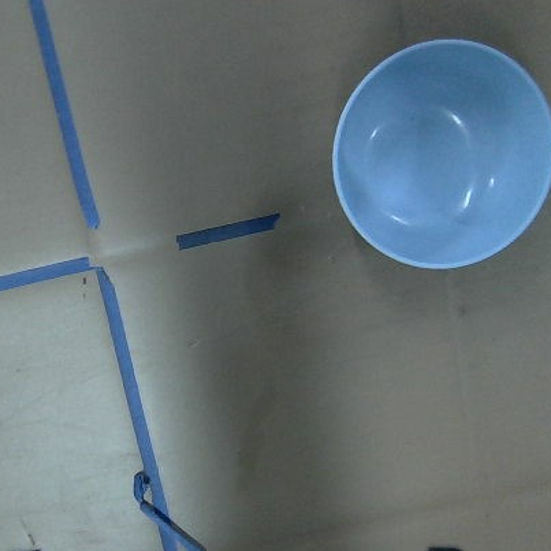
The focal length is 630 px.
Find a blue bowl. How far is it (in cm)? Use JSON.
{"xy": [443, 152], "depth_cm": 42.6}
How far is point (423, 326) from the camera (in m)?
0.456
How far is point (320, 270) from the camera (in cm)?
45.0
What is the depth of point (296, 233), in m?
0.446
